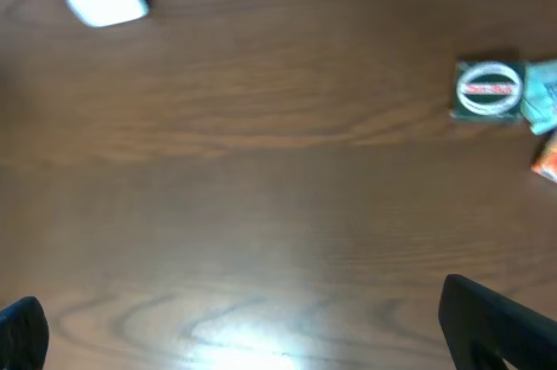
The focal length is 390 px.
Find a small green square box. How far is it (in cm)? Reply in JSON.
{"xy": [488, 78], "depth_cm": 41.2}
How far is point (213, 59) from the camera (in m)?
0.516
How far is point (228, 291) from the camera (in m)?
0.481
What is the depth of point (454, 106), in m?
0.426
